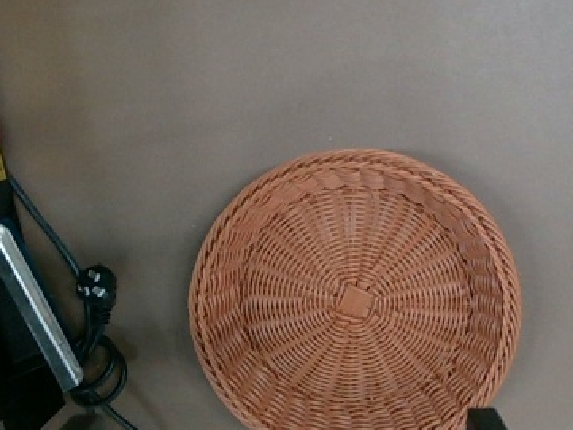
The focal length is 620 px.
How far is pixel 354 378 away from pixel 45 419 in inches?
11.49

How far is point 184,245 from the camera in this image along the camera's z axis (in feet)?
1.989

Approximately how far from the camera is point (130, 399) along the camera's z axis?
25.40 inches

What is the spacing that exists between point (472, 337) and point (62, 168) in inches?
16.37

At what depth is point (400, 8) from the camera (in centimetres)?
53.9

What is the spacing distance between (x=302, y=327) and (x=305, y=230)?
3.75 inches

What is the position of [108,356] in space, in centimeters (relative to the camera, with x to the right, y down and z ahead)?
(-17.3, 13.9, 63.3)

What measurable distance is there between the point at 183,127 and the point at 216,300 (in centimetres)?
16.2

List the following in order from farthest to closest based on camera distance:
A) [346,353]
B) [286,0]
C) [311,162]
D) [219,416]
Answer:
[219,416], [346,353], [286,0], [311,162]

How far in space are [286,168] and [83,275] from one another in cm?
22.7

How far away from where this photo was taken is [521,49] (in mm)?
530

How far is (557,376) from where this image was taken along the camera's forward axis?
0.580 m

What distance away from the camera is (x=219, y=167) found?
1.928 ft

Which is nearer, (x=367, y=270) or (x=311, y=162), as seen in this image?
(x=311, y=162)

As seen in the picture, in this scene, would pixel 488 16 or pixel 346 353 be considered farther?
pixel 346 353

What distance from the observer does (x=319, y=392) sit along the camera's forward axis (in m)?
0.599

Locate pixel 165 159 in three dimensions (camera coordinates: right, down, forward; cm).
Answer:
(-11.1, -5.2, 59.4)

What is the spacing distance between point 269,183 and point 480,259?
0.198 meters

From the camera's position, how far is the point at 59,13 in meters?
0.583

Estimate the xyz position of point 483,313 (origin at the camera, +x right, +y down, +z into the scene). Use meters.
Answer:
(0.180, 0.090, 0.546)

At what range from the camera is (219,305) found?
0.574 metres

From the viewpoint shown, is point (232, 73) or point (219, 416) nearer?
point (232, 73)

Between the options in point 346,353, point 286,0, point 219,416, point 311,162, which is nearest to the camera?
point 311,162
